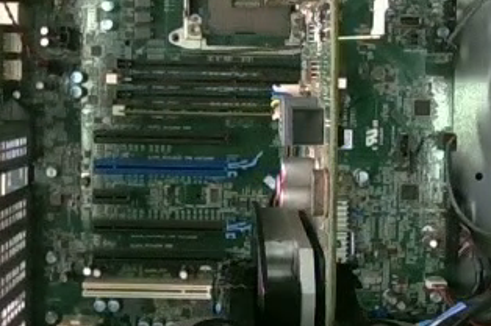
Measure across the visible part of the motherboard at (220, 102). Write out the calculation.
Real size ≈ 29.2 cm
Endpoints: (21, 102), (451, 102)
Size in pixels = 451 − 21 = 430 px
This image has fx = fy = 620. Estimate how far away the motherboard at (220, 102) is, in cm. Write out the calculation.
Depth = focal length × real size ÷ size in pixels = 620 × 29.2 ÷ 430 = 42.1 cm
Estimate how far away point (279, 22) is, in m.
0.41
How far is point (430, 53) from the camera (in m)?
0.42
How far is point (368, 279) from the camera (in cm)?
42.2
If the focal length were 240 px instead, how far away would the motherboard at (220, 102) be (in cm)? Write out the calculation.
Depth = focal length × real size ÷ size in pixels = 240 × 29.2 ÷ 430 = 16.3 cm
